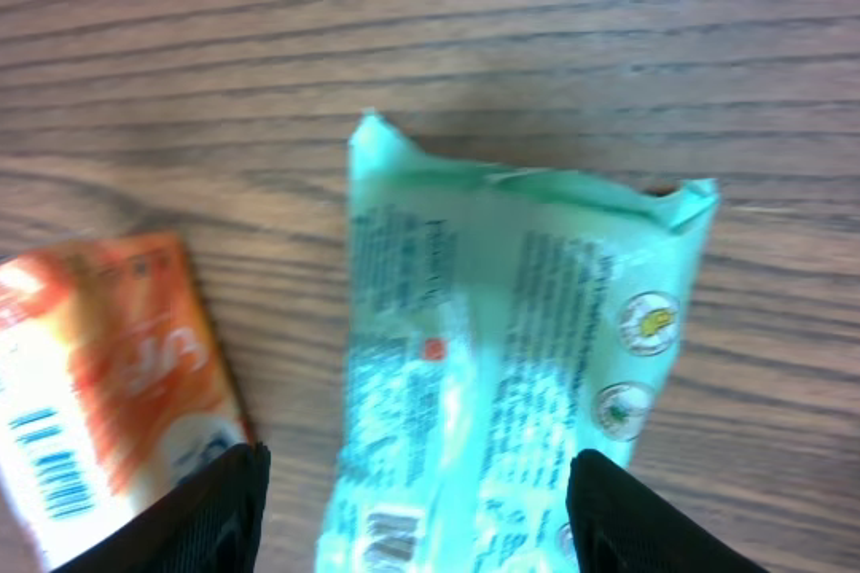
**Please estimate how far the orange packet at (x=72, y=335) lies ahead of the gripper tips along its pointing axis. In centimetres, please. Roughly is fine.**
2 cm

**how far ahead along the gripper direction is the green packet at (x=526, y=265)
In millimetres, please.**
26 mm

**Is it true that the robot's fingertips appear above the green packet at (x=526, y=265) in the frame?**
no

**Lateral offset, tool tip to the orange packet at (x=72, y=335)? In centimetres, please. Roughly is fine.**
left 7 cm

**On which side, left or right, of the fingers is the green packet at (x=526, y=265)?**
right

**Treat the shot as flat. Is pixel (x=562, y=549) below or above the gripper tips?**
below

